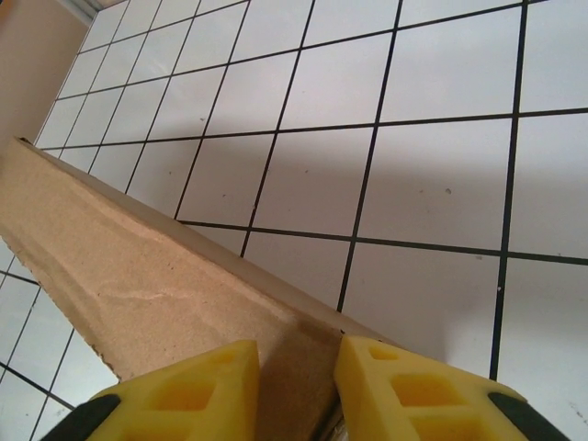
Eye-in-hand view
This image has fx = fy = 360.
1. I need the actual distance from point (86, 197) to point (302, 173), not the on-screen one. Answer in centimeters.
About 18.5 cm.
2. Ranking point (333, 395) and point (302, 173) by distance from the camera, which comes out farther?
Point (302, 173).
3. depth check: point (15, 298) vs point (86, 197), which is farther
Point (15, 298).
4. Point (518, 385) is how far from point (105, 202), in centimeters?
About 23.4 cm.
5. am i right that point (518, 385) is further from camera than point (460, 183)
No.
6. What distance separates point (105, 202) from the camera, in centimeters?
About 16.4 cm.
